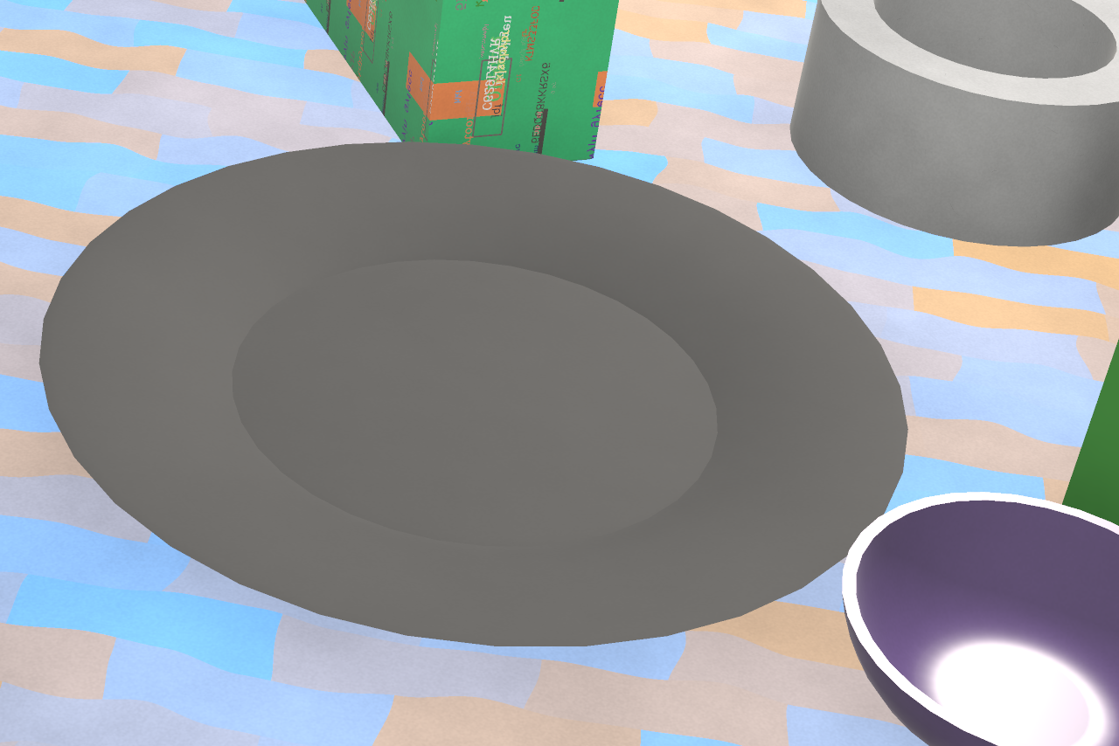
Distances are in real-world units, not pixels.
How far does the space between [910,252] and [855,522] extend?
0.518ft

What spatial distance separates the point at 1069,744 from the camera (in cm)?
44.7

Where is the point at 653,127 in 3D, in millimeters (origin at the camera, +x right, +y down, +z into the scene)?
(30, -78, 663)

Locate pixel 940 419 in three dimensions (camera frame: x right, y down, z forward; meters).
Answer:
(0.100, 0.012, 0.549)

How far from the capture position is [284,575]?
0.44 m

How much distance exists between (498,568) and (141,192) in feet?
0.62

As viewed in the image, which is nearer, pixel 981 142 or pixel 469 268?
pixel 469 268

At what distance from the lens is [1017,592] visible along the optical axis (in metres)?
0.48

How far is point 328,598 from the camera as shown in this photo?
43.8 centimetres

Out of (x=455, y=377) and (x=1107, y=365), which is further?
(x=1107, y=365)

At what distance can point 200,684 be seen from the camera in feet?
1.42

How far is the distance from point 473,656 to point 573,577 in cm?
2.9

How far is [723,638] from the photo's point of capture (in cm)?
46.6

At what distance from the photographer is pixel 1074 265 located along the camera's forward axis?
0.63m

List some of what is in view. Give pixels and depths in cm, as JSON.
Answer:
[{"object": "plate", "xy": [473, 394], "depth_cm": 52.3}]

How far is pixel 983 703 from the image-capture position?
45.4 cm

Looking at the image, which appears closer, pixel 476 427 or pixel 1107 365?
pixel 476 427

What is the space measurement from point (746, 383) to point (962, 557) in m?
0.09
